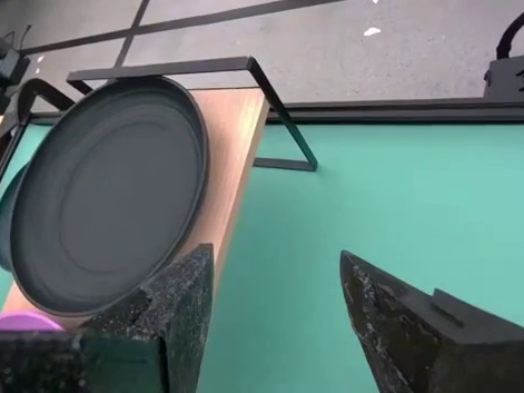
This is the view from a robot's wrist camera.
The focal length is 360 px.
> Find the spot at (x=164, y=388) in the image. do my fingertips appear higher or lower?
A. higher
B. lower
A. higher
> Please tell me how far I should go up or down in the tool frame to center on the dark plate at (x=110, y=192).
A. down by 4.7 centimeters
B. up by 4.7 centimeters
A. down by 4.7 centimeters
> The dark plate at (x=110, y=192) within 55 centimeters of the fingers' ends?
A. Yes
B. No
A. Yes
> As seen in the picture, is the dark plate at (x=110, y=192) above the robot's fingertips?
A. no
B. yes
B. yes
